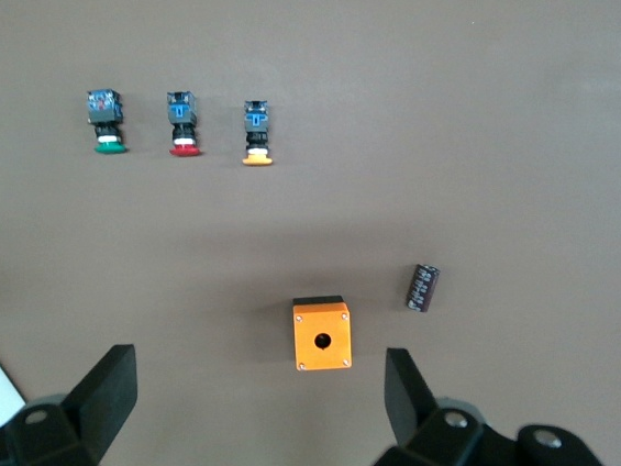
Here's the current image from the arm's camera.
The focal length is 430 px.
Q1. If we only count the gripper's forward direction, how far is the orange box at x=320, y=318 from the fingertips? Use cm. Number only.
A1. 36.9

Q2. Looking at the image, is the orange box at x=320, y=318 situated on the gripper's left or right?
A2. right

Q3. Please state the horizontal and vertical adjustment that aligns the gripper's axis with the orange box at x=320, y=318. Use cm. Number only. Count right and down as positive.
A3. (4.9, 13.0)

